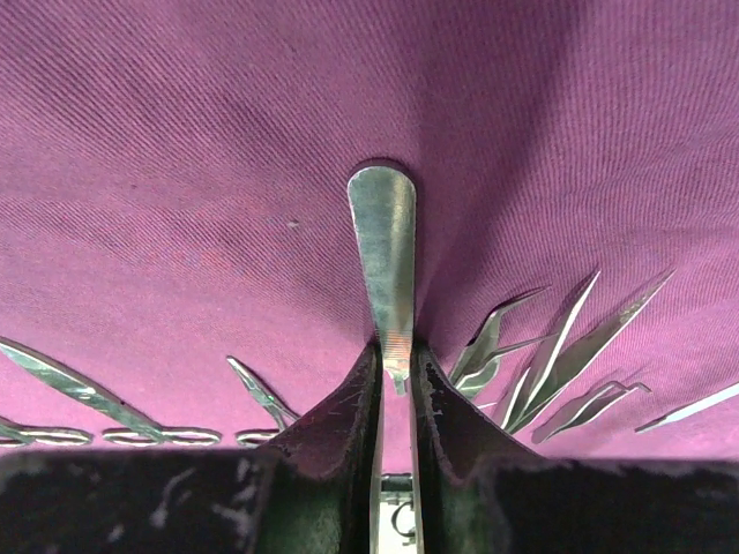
### Tell me how much more distant point (648, 317) is than point (218, 457). No need to be exact.
9 cm

### Depth of point (336, 165) from the viewer? No need to be exact.
8 cm

### How far off is point (367, 137) from whoever took this picture? No need to be exact.
7 cm

